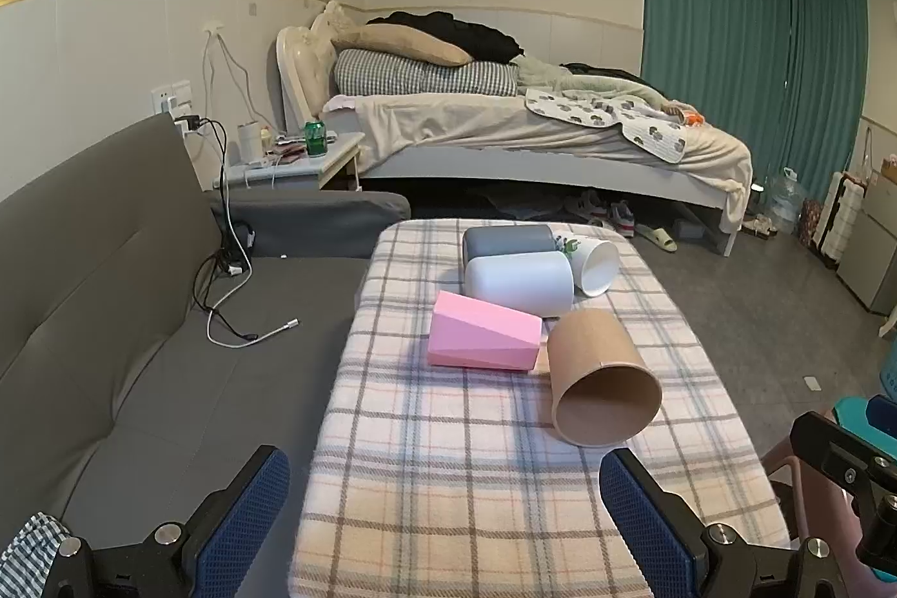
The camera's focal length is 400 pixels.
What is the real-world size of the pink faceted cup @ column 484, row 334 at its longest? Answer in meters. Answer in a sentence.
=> Based on the photo, the length of the pink faceted cup @ column 484, row 334 is estimated at 0.096 meters.
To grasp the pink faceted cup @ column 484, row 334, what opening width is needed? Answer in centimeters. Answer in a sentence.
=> The span of the pink faceted cup @ column 484, row 334 from edge to edge is 5.8 centimeters.
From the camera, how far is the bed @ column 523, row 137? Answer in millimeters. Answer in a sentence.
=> The estimated depth of the bed @ column 523, row 137 from the camera is 1430 millimeters.
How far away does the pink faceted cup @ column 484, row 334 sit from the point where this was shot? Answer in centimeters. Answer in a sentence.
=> From the lens, the pink faceted cup @ column 484, row 334 is about 33.6 centimeters away.
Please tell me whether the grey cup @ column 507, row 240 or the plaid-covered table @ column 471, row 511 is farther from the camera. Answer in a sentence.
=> Between the grey cup @ column 507, row 240 and the plaid-covered table @ column 471, row 511, the object deeper in the scene is the grey cup.
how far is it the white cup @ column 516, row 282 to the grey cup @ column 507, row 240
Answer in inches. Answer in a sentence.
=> The distance from the white cup @ column 516, row 282 to the grey cup @ column 507, row 240 is 3.1 inches.
